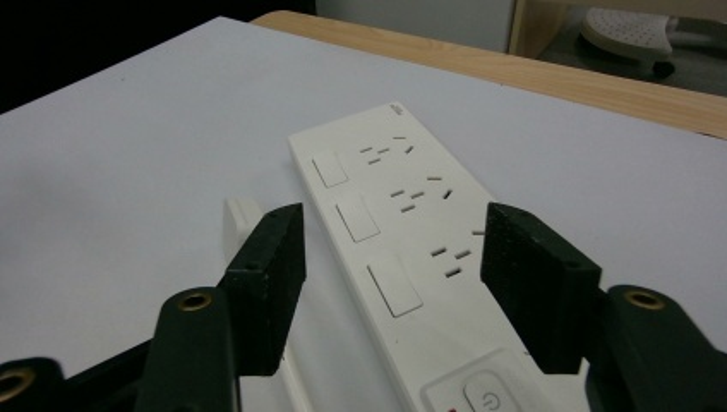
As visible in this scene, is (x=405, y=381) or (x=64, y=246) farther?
(x=64, y=246)

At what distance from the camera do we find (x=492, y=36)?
4.289 feet

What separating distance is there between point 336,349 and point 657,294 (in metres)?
0.133

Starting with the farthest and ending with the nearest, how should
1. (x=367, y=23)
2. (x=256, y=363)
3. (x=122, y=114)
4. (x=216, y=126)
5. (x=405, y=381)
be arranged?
(x=367, y=23), (x=122, y=114), (x=216, y=126), (x=405, y=381), (x=256, y=363)

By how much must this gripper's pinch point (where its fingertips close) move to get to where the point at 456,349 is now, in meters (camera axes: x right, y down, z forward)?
(0.027, 0.048, 0.029)

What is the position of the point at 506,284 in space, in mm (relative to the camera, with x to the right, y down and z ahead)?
(36, 19, 92)

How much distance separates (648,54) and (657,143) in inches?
59.25

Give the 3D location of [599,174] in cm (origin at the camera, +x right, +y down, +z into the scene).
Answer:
(14.7, -2.0, 23.1)

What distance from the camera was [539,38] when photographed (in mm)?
1457

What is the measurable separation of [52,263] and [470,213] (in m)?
0.253

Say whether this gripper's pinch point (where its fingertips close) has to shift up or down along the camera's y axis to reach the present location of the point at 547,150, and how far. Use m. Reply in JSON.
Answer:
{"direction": "up", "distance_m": 0.044}

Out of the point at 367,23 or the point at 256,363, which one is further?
the point at 367,23

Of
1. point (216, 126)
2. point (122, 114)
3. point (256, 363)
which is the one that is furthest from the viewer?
point (122, 114)

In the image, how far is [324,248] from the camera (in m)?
0.214

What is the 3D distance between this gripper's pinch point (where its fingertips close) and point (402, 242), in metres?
0.069

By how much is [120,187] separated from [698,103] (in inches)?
17.98

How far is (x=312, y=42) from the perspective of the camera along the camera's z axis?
16.46 inches

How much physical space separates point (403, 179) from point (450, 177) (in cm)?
2.6

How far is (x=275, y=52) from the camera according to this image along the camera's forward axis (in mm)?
410

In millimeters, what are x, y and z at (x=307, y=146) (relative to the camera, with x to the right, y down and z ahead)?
(-36, -38, 241)

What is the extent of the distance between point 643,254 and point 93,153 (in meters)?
0.396

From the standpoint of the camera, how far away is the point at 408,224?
18.7cm

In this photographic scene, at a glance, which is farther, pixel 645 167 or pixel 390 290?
pixel 645 167

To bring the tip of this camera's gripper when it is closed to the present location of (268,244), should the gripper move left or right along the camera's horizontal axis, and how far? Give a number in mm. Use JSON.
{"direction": "left", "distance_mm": 29}

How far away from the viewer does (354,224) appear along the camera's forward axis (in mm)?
191

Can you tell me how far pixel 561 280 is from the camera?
71 millimetres

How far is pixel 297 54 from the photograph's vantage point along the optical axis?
1.316ft
